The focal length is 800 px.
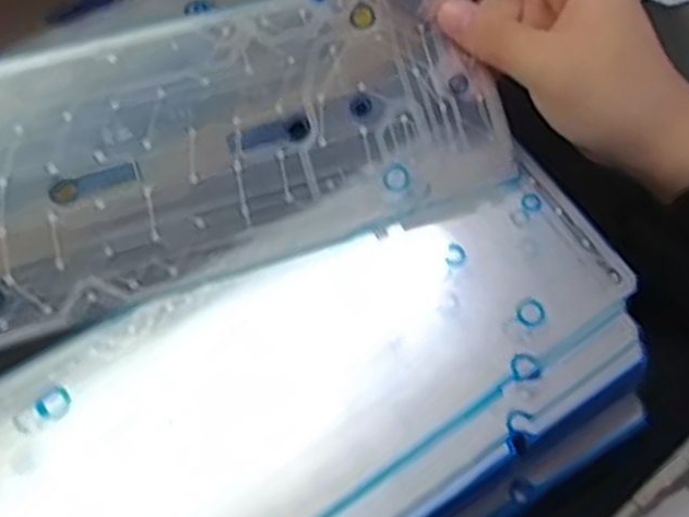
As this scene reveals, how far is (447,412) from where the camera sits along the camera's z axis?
0.326 meters

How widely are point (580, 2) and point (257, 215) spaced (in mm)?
166

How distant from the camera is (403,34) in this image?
35.4 centimetres

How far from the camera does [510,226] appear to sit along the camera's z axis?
362mm

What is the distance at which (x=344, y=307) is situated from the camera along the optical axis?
346mm

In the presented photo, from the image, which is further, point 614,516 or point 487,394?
point 614,516

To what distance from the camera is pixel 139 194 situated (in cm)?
34.0

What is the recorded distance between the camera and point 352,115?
35.2 centimetres

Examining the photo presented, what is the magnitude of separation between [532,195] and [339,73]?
0.105 meters

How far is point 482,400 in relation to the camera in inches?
12.89

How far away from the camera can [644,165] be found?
0.355 meters

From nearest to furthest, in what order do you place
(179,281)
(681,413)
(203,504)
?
(203,504) → (179,281) → (681,413)

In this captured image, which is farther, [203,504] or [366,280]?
[366,280]

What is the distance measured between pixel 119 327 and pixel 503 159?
0.593ft

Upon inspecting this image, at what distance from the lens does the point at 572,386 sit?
33.1cm

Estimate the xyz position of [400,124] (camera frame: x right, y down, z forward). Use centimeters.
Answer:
(2.5, -6.1, 35.5)

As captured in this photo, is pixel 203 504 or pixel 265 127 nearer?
pixel 203 504

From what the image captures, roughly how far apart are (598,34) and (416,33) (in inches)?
3.18

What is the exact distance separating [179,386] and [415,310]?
0.324ft

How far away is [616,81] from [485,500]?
185 millimetres

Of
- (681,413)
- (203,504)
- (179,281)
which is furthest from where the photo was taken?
(681,413)

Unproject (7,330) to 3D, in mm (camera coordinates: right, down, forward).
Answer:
(-131, 26, 331)

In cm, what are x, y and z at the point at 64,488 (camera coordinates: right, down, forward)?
(-10.0, 8.0, 31.3)
